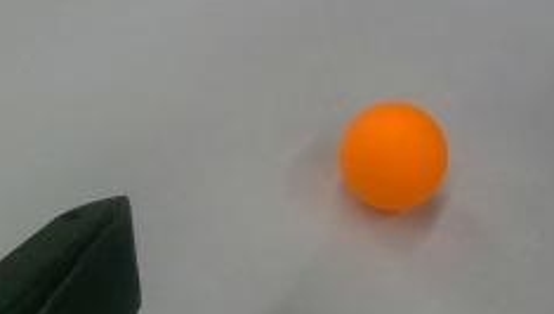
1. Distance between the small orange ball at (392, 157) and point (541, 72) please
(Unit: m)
Roughly 0.152 meters.
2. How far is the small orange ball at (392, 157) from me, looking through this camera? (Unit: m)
It's roughly 0.173 meters from the lens.
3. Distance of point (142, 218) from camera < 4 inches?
no
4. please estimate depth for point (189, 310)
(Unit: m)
Roughly 0.162 meters.
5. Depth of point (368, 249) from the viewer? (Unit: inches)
Somewhere near 7.2 inches.
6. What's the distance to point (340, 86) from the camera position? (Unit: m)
Approximately 0.249 meters.
